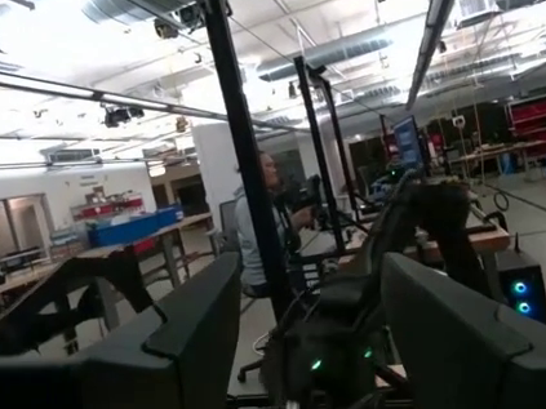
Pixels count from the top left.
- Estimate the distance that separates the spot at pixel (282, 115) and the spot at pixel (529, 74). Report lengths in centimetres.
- Roughly 323 centimetres.
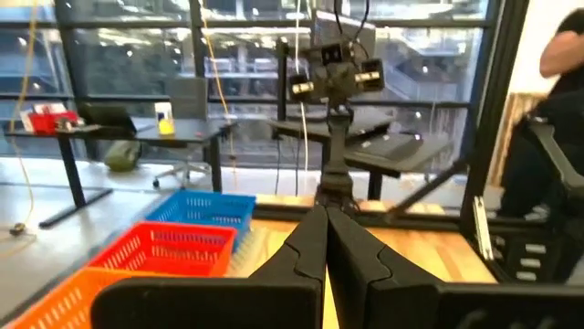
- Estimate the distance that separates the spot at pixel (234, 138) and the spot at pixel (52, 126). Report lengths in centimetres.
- Roughly 133 centimetres.
